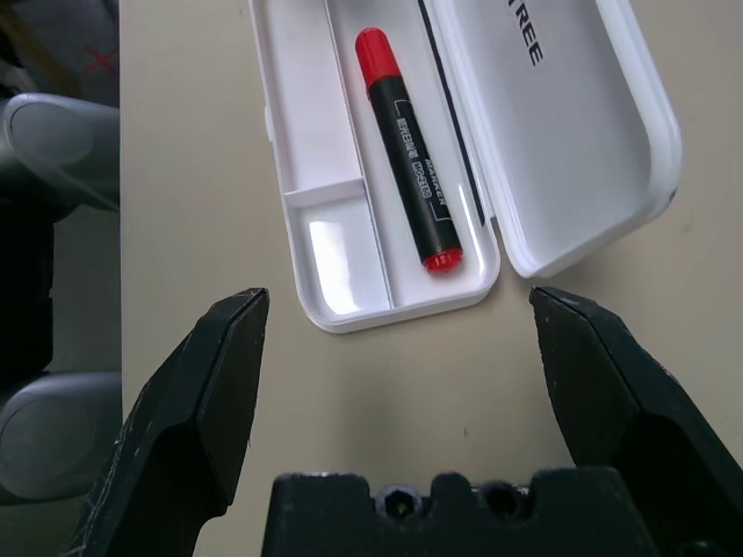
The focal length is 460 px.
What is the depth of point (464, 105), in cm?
21.0
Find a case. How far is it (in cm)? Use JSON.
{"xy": [553, 136], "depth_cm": 15.6}
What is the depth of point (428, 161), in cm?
20.5
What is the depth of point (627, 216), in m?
0.128
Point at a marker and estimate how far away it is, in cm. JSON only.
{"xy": [422, 194], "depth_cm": 20.0}
